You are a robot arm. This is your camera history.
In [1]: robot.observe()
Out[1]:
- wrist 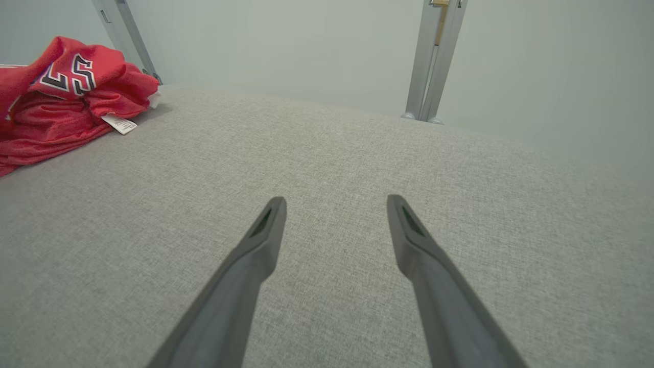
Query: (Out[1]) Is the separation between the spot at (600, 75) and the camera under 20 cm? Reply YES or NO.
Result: NO.
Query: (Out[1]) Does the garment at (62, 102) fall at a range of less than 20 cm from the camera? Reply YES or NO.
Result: NO.
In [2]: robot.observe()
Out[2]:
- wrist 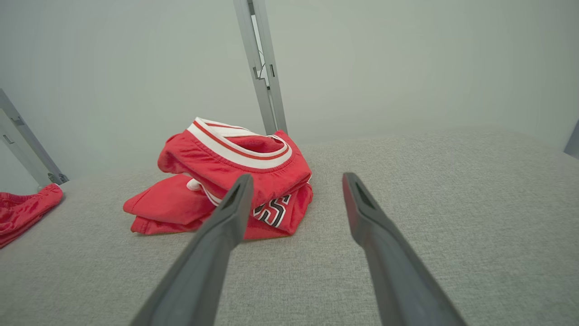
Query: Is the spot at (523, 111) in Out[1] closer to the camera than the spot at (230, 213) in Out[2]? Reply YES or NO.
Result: NO.
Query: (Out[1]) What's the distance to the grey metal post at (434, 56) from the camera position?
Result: 52.5 cm.
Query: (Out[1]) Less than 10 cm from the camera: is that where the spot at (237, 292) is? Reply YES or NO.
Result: YES.
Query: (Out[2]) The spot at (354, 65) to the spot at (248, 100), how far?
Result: 33.6 cm.
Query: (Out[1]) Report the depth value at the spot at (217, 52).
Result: 76.4 cm.
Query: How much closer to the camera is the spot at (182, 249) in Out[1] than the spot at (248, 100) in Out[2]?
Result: 52.4 cm.
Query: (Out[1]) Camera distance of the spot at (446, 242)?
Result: 18.1 cm.
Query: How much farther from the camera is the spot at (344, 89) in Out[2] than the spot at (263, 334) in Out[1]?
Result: 52.4 cm.
